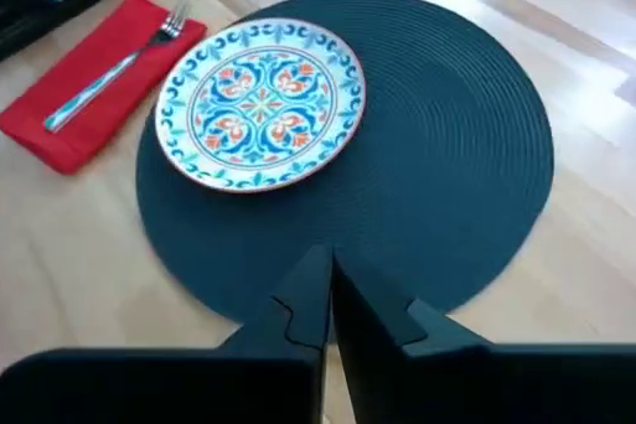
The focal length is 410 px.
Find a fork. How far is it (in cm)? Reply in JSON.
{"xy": [170, 31], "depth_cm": 45.8}
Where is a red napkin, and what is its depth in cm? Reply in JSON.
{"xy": [65, 146], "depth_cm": 40.6}
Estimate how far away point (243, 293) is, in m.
0.327
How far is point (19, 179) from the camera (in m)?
0.409
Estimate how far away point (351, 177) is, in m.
0.358
